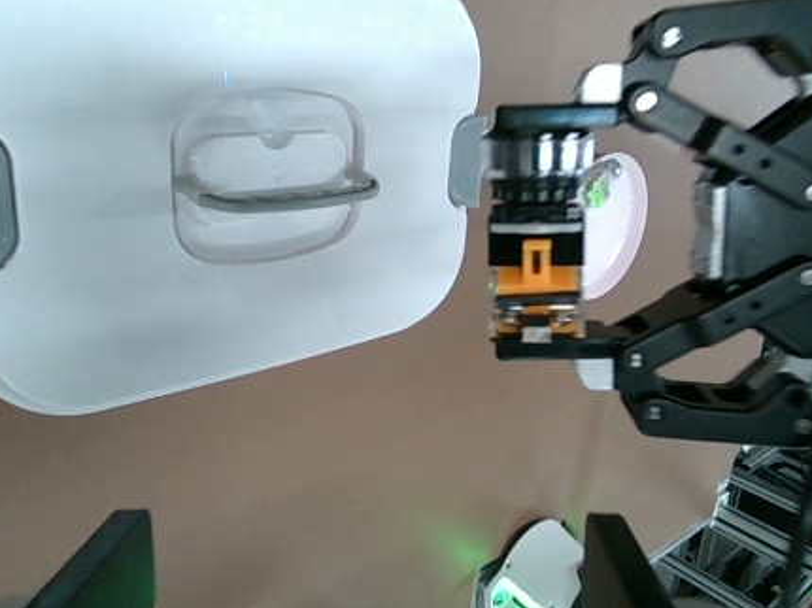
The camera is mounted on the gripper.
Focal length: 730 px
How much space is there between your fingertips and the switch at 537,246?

11.5 cm

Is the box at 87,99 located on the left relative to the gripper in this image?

yes

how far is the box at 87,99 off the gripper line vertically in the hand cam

up: 12.8 cm

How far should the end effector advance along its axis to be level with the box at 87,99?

18.3 cm

